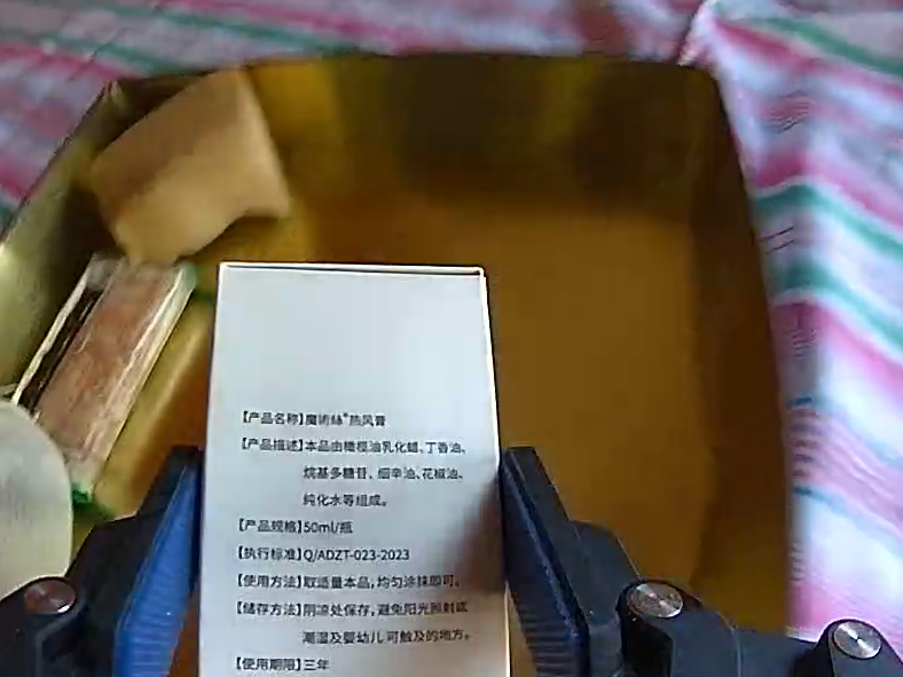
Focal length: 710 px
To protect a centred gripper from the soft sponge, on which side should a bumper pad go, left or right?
left
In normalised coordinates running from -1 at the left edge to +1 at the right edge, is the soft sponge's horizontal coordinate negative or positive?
negative
